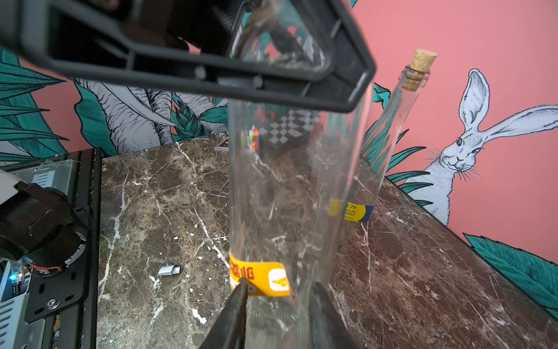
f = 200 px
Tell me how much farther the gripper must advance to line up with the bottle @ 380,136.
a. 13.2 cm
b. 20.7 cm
b
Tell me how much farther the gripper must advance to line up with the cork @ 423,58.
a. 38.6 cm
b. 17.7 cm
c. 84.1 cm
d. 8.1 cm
b
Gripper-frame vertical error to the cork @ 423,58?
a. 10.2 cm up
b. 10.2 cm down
a
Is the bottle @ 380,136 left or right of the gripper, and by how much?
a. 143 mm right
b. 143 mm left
a
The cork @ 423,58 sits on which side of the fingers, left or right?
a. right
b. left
a
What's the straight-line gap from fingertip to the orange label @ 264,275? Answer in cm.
1.2 cm
